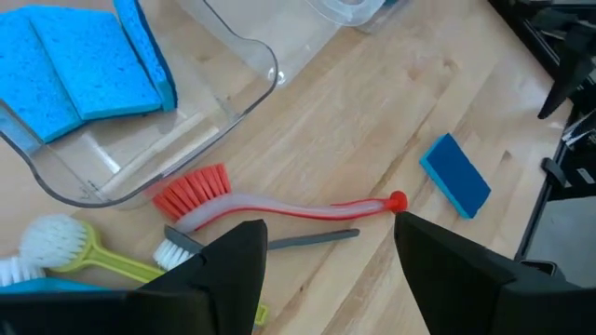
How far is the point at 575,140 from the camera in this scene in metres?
0.556

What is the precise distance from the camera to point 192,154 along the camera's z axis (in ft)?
0.921

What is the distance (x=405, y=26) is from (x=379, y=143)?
211 millimetres

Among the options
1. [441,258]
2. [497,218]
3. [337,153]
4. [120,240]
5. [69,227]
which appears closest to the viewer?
[441,258]

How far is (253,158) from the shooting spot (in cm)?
31.6

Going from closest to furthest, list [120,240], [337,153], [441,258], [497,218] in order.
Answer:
[441,258] < [120,240] < [337,153] < [497,218]

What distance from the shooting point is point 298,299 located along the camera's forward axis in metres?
0.297

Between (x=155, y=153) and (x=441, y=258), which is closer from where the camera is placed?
(x=441, y=258)

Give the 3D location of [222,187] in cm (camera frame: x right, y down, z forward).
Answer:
(-7.1, 1.5, 27.4)

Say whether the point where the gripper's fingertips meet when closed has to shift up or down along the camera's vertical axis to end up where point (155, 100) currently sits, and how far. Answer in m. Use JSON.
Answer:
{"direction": "up", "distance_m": 0.081}

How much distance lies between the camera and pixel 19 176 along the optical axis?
0.779 ft

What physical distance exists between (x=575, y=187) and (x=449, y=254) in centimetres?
86.4

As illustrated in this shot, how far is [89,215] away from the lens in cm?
25.0

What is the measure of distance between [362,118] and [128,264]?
29.6 centimetres

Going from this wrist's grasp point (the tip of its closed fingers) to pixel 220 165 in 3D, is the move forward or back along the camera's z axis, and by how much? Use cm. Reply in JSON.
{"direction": "forward", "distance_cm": 17.1}

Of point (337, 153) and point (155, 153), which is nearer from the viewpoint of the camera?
point (155, 153)

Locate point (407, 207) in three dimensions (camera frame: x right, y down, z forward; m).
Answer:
(0.124, 0.042, 0.348)

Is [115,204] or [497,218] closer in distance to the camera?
[115,204]

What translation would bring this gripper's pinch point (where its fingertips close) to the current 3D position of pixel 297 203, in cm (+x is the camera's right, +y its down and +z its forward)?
(-1.3, 1.6, 21.3)

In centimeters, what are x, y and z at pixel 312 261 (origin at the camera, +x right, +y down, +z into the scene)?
(1.2, 9.4, 31.2)

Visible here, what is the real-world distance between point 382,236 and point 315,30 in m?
0.273

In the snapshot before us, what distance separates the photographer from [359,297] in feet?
1.057

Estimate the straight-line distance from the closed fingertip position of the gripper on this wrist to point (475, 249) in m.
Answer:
0.049

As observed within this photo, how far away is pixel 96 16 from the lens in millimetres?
265

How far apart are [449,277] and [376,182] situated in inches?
11.81

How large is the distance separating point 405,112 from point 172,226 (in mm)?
326

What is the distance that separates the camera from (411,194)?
384 mm
